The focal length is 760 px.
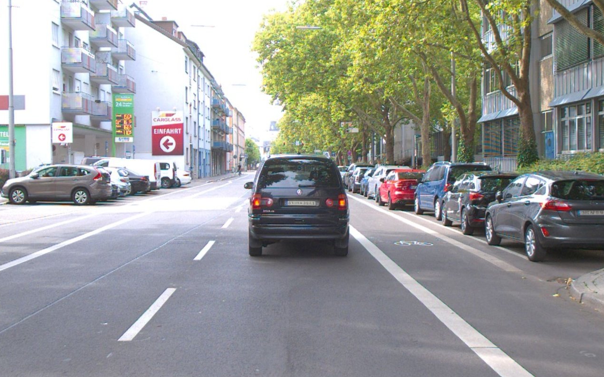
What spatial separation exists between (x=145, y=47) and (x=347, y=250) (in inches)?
2497

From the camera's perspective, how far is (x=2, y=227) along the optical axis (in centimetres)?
2105

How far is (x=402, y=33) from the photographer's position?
3265cm

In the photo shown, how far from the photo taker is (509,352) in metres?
6.64

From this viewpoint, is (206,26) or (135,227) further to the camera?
(206,26)

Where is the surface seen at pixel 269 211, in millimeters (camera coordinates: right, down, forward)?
(-521, 351, 12275)

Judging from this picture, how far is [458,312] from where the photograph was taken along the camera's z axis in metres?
8.42

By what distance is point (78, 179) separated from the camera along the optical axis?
31.8m

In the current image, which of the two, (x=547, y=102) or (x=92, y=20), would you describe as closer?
(x=547, y=102)

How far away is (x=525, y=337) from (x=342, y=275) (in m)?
4.38

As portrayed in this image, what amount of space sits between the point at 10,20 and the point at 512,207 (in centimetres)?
3289

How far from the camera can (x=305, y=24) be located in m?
47.8

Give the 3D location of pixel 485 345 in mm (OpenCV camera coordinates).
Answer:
(1647, 1339, 6903)

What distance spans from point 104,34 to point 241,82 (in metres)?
15.5

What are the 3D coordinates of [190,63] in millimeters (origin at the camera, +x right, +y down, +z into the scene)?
(-11673, -12494, 79602)

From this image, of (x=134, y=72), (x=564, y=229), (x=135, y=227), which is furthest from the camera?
(x=134, y=72)

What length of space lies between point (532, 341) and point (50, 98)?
145 feet

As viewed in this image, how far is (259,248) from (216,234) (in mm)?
4613

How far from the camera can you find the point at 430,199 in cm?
2370

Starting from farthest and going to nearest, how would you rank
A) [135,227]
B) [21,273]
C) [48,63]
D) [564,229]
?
1. [48,63]
2. [135,227]
3. [564,229]
4. [21,273]

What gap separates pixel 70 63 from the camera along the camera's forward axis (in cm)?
5197

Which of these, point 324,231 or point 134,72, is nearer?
point 324,231

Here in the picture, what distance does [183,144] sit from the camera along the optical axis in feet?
240
